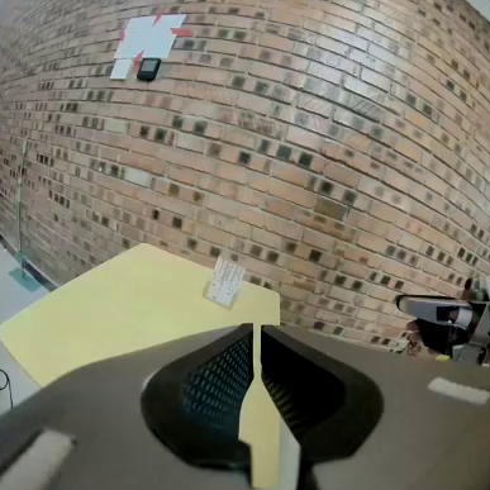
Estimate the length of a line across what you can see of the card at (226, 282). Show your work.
Physical size ≈ 9.5 cm
Edge pixels: (211, 276), (240, 288)
Size in the image = √((240 - 211)² + (288 - 276)²) = 31 px
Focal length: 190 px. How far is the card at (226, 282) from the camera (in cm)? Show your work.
Distance from the camera = focal length × physical size / size in the image = 190 × 9.5 / 31 = 58.2 cm
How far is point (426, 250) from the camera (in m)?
0.636
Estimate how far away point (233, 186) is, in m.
0.651
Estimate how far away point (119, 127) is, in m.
0.614
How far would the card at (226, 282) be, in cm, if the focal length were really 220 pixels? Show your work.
Distance from the camera = focal length × physical size / size in the image = 220 × 9.5 / 31 = 67.4 cm
